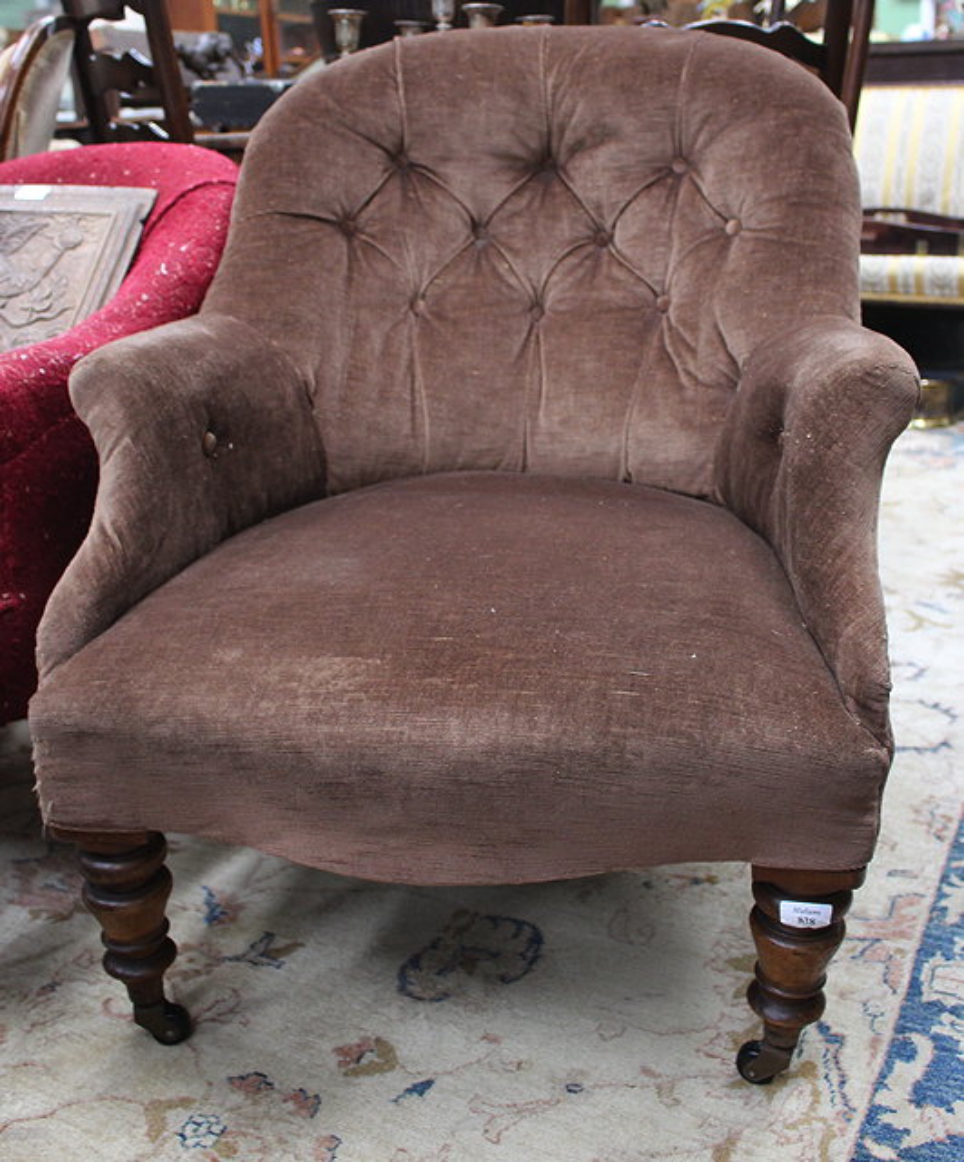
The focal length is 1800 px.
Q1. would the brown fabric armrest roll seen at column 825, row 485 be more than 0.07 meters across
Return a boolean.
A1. True

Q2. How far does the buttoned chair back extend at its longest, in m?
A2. 0.59 meters

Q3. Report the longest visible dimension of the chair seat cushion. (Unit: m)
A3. 0.54 meters

